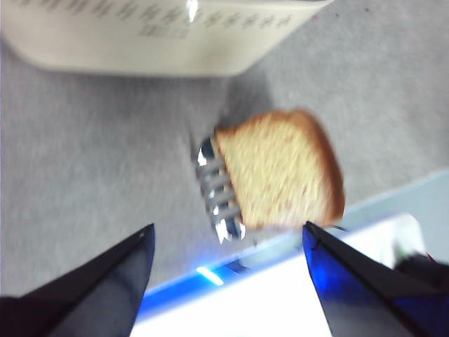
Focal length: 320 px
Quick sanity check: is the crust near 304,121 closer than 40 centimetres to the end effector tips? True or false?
true
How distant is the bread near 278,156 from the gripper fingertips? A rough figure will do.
The fingertips are 16 centimetres from the bread near 278,156.
